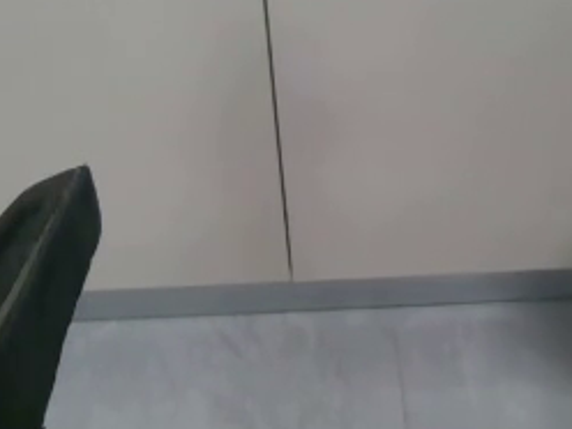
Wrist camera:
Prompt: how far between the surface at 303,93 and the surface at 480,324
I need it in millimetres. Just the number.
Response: 437

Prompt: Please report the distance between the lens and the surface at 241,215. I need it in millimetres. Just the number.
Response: 807

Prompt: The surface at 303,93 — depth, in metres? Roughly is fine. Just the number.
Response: 0.70

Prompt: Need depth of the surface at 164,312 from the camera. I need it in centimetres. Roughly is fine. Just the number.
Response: 100

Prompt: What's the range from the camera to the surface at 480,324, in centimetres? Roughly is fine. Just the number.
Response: 96

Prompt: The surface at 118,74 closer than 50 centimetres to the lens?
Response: no

